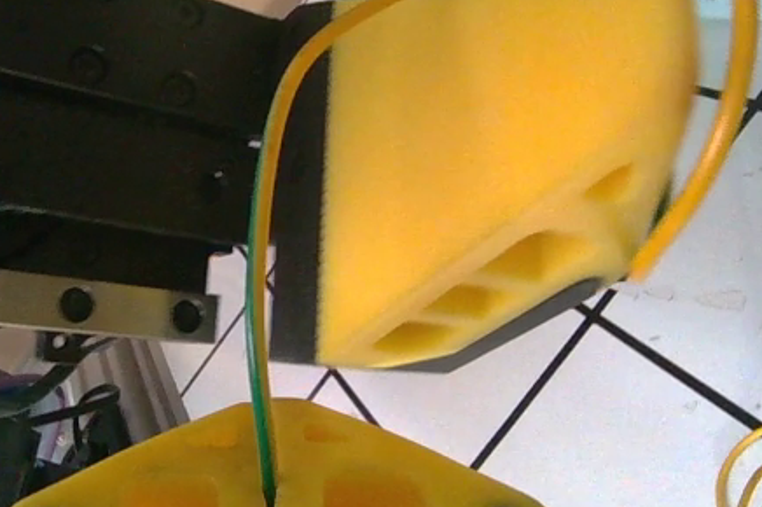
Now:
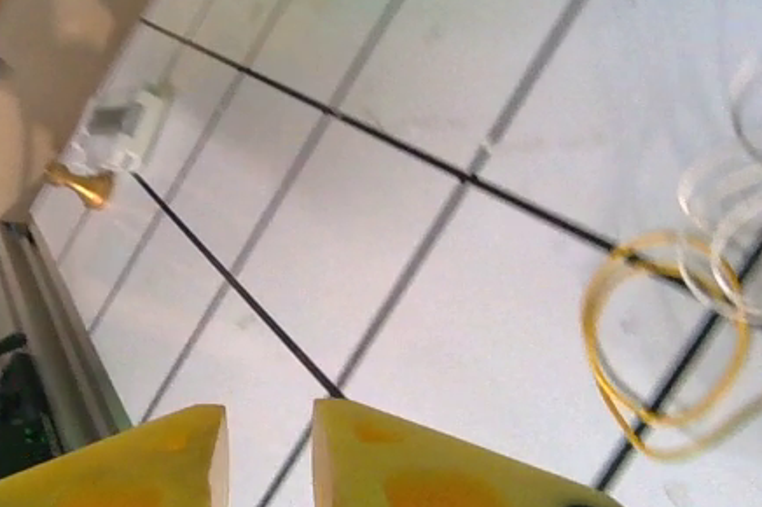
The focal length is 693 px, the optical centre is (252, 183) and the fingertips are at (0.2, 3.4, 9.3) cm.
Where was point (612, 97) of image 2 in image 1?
[756, 258]
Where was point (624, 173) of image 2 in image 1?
out of view
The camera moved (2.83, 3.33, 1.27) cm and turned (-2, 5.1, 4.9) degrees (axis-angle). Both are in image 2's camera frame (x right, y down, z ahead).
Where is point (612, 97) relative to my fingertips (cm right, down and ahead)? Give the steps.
Same point in image 1: (756, 258)
Lens distortion: small
Corrected for the turn = (756, 258) rotated by (2, -5.1, -4.9) degrees = (670, 192)
Parallax in y = 192 - 97 = 95 px
Pixels from centre = 192 - 183 = 9 px
Depth = (focal length * move down - pixels from centre * move ahead) / parallax = (693 * 3.33 - 9 * 1.27) / 95 = (2307.69 - 11.43) / 95 = 2296.26 / 95 = 24.2 cm
Right of the camera: about 12.7 cm
Down from the camera: about -3.1 cm
Offset = (right, down, depth) - fingertips = (12.7, -3.1, 24.2) - (0.2, 3.4, 9.3) = (12.5, -6.5, 14.9) cm
Between the fingers? no
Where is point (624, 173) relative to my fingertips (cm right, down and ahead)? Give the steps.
Same point in image 1: out of view, so can't triangulate
Depth: about 22.2 cm
Right of the camera = (x - centre x) * depth / focal length = (624 - 252) * 22.2 / 693 = 11.9 cm
Down from the camera = (y - centre y) * depth / focal length = (173 - 183) * 22.2 / 693 = -0.3 cm
Offset = (right, down, depth) - fingertips = (11.9, -0.3, 22.2) - (0.2, 3.4, 9.3) = (11.7, -3.7, 12.9) cm
Between the fingers? no
